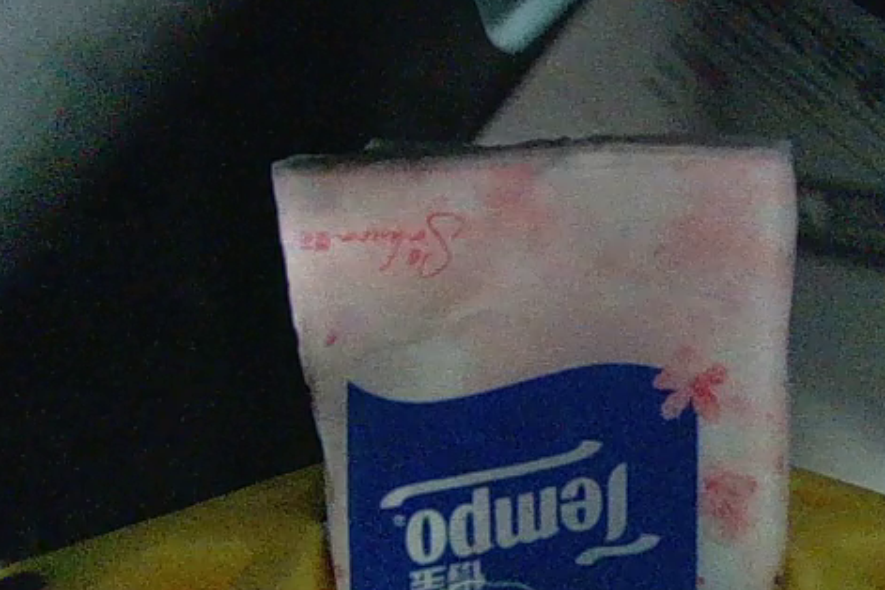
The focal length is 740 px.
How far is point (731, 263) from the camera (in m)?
0.065
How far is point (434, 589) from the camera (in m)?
0.065
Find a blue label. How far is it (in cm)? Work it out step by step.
Location: (521, 517)
Opposite edges: (350, 512), (694, 512)
Size in pixels = 694 - 350 = 344 px
Actual size ≈ 3.1 cm
Depth = focal length * actual size / size in pixels = 740 * 3.1 / 344 = 6.7 cm
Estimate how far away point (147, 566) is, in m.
0.069
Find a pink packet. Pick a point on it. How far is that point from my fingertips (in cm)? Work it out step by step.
Where the fingertips would meet: at (550, 495), depth ≈ 9.3 cm
Pink packet: at (542, 329), depth ≈ 6.5 cm
Forward = object depth - fingertip depth = 6.5 - 9.3 = -2.8 cm
Right of the fingertips ≈ -0.1 cm
Down from the fingertips ≈ -2.5 cm
Distance = sqrt(forward^2 + right^2 + down^2) = sqrt((-2.8)^2 + (-0.1)^2 + (-2.5)^2) = 3.8 cm
